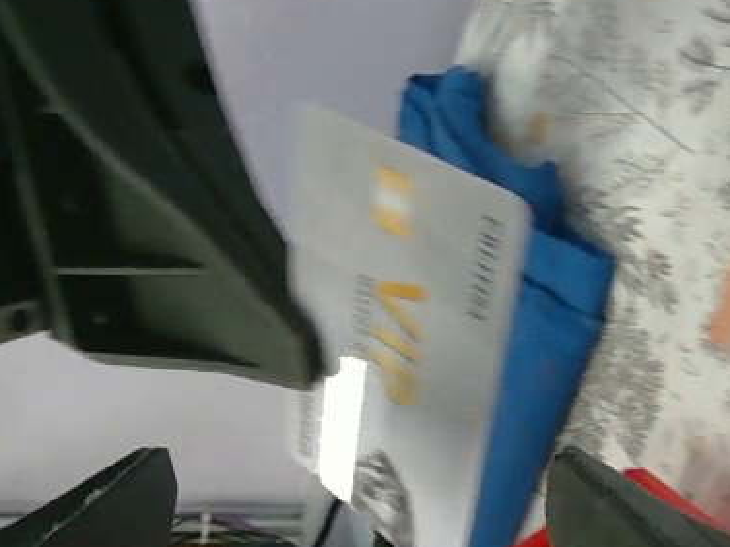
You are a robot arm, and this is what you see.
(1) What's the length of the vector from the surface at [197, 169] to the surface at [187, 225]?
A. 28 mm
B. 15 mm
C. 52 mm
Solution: B. 15 mm
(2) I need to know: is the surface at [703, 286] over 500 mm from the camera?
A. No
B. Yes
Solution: A. No
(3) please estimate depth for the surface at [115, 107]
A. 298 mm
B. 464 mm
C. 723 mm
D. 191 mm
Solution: D. 191 mm
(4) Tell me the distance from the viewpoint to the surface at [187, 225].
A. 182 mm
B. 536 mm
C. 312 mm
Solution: A. 182 mm
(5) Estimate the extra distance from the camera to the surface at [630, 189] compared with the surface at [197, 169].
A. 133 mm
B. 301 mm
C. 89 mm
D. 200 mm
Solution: D. 200 mm
